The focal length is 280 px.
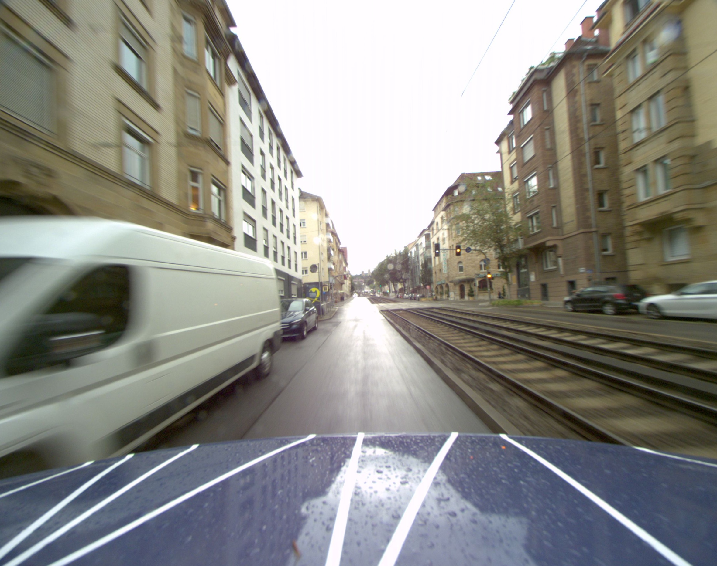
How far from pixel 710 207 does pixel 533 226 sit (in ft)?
40.8

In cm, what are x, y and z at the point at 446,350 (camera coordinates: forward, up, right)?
(961, -237, 310)

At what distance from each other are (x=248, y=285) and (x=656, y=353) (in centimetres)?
984

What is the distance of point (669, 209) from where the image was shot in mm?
13641

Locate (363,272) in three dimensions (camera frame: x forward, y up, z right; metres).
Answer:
(47.70, 1.61, 0.83)

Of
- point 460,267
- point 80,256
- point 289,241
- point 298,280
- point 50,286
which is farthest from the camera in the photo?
point 460,267

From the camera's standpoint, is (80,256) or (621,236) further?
(621,236)

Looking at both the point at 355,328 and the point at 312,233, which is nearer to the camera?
the point at 355,328

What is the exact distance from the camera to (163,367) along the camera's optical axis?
9.27ft

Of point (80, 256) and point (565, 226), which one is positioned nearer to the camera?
point (80, 256)

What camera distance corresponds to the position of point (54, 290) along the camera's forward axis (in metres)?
2.00

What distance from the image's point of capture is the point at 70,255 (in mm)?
2259

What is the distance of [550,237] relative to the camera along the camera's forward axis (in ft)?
72.6

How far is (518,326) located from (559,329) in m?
1.64

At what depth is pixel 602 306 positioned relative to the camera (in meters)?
13.3

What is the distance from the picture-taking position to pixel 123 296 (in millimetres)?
2442

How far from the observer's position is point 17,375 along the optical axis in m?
1.62

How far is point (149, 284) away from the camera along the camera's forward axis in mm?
2795

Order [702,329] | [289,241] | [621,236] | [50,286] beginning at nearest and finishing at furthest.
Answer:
[50,286] < [702,329] < [621,236] < [289,241]

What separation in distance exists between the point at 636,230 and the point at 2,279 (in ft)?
73.4

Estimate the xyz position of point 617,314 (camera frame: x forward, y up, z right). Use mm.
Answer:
(12440, -1462, 11846)

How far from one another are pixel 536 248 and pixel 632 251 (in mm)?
7823

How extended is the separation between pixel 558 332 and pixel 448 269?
42.9m
